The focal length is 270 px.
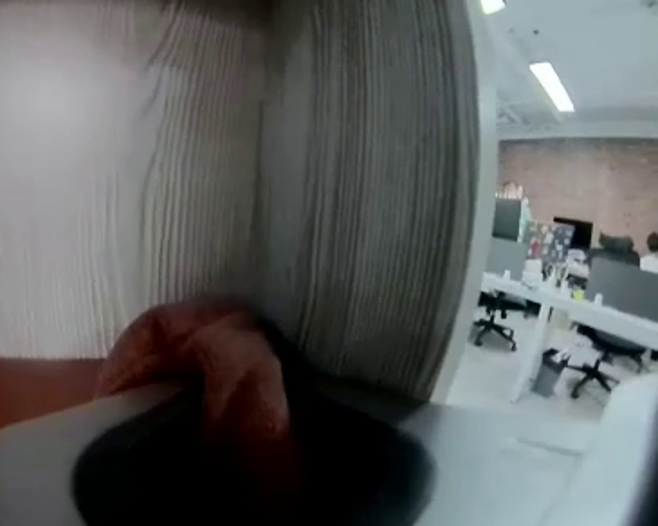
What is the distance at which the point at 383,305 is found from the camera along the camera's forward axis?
87 mm

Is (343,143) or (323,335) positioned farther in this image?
(323,335)

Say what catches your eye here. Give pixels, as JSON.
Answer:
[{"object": "reddish-brown cloth", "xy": [195, 357]}]

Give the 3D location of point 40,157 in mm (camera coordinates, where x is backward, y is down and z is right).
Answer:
(-83, -55, -147)

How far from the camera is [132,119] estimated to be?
110 mm

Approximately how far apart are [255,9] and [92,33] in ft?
0.354

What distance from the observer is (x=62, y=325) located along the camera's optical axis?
107 mm

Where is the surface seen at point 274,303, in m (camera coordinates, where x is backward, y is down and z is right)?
(-0.137, 0.021, -0.027)

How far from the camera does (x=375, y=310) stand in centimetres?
9.0

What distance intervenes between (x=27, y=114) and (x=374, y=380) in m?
0.214

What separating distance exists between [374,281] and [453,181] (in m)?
0.039

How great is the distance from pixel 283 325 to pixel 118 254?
0.333 ft

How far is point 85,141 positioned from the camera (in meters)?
0.097

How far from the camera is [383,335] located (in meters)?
0.088

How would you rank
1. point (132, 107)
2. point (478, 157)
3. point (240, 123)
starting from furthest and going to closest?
point (240, 123) → point (132, 107) → point (478, 157)

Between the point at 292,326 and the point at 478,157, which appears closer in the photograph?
the point at 478,157

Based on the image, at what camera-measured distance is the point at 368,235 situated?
91mm

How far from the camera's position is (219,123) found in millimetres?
142
